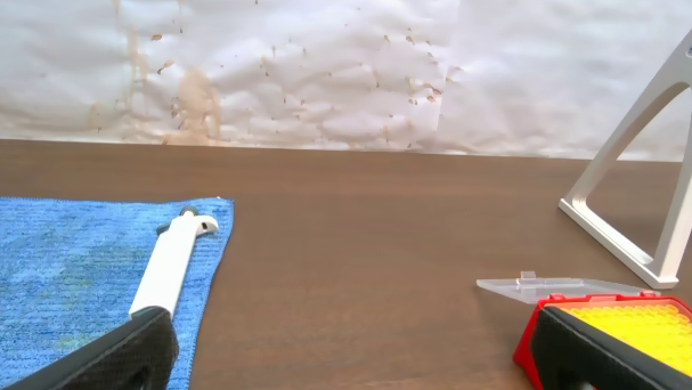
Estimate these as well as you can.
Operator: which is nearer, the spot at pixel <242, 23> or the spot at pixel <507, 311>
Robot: I'd say the spot at pixel <507, 311>.
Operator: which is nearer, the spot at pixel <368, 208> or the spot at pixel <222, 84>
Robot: I'd say the spot at pixel <368, 208>.
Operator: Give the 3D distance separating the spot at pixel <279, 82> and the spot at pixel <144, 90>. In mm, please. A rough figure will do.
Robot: Roughly 201 millimetres.
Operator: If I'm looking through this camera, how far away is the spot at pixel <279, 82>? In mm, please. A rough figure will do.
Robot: About 570 millimetres.
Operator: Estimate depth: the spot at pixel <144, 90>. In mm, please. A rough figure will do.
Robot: Around 547 millimetres.
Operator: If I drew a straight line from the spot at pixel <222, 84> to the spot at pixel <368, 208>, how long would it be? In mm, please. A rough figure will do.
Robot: I get 296 millimetres.
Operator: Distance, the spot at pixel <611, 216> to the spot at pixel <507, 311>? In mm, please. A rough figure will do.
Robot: About 299 millimetres.
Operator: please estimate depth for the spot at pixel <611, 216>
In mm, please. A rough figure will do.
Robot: It's about 520 millimetres away.
